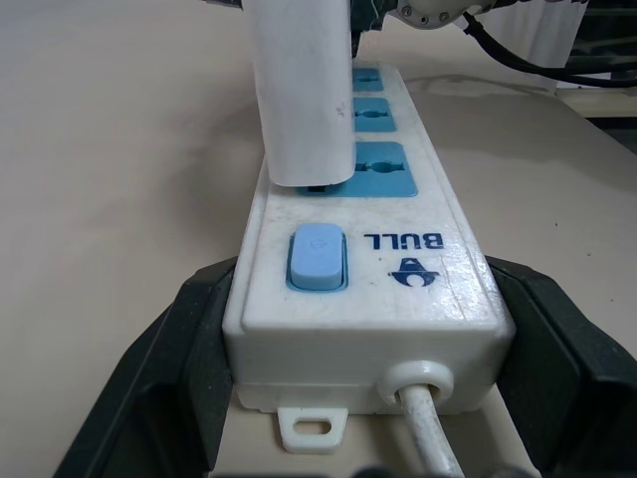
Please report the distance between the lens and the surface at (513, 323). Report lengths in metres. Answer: 0.077 m
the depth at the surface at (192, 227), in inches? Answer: 5.6 in
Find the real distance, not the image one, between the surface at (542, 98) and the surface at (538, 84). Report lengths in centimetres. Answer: 2.8 cm
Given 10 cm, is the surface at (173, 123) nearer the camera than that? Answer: no
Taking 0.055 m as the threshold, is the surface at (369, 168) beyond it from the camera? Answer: yes
